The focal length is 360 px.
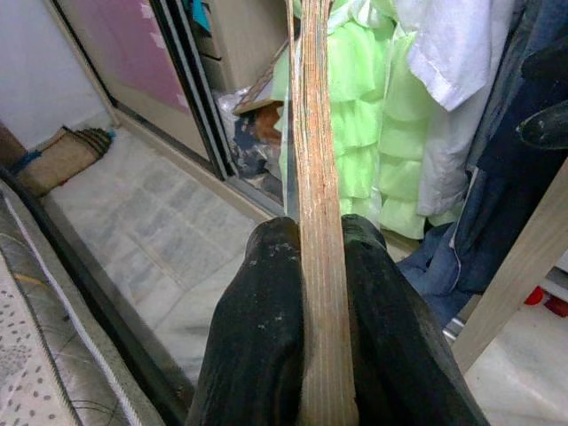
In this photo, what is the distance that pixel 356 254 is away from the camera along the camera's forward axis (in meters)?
0.07

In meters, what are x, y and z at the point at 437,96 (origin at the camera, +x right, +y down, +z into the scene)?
(0.202, -0.157, 0.488)

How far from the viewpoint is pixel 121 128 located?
1387 millimetres

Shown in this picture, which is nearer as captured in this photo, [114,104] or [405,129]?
[405,129]

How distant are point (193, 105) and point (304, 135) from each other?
0.89m

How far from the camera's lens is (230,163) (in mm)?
1035

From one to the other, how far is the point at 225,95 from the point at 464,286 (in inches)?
27.90

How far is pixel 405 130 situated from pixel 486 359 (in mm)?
520

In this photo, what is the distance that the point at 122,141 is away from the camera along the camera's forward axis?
52.59 inches

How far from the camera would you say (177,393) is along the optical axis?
0.78 metres

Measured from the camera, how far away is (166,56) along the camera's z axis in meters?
0.85

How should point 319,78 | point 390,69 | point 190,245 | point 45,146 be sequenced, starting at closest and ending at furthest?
point 319,78
point 390,69
point 190,245
point 45,146

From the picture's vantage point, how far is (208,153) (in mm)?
1003

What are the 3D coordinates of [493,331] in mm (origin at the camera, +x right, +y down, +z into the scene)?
(361, 209, 631)

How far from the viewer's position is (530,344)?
0.78 metres

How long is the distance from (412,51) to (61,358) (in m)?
0.62

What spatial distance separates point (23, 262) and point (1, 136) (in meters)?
0.82

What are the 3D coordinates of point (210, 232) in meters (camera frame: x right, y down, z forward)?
(-0.218, 0.059, 1.034)

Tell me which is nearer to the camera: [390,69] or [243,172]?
[390,69]

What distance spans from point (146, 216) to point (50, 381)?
2.307 ft

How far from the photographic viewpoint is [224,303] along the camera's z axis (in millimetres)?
64

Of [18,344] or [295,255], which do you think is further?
[18,344]

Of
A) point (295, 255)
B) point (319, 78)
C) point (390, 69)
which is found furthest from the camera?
point (390, 69)
